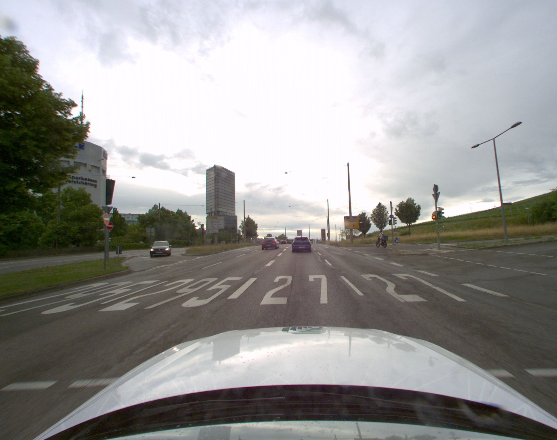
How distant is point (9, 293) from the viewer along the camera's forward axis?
844 cm

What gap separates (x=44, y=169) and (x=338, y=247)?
999 inches

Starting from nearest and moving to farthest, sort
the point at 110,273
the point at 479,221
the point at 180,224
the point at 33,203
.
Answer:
the point at 33,203, the point at 110,273, the point at 479,221, the point at 180,224

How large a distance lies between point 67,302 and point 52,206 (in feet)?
15.7

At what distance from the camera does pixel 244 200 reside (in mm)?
67949

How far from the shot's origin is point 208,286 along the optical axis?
8279mm

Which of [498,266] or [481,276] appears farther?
[498,266]

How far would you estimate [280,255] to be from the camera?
1900cm

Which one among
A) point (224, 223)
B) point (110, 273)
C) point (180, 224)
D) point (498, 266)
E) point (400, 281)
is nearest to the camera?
point (400, 281)

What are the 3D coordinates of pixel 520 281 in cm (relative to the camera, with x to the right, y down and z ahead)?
(705, 177, 675)

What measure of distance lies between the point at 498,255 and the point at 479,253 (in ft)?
3.56

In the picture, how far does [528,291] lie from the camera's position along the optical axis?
5.76 meters

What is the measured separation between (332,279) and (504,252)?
11.9m

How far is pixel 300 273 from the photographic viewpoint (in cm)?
997

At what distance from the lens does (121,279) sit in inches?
432

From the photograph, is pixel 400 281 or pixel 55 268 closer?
pixel 400 281

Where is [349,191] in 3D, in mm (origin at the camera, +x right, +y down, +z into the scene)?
(10120, -3861, 35072)

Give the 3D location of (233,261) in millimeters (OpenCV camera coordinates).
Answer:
(-2792, 2621, 16461)

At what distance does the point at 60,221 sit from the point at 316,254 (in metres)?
37.5

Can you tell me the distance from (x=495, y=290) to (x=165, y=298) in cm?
851

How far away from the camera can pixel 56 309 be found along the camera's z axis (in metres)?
6.39

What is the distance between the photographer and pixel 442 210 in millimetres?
17415
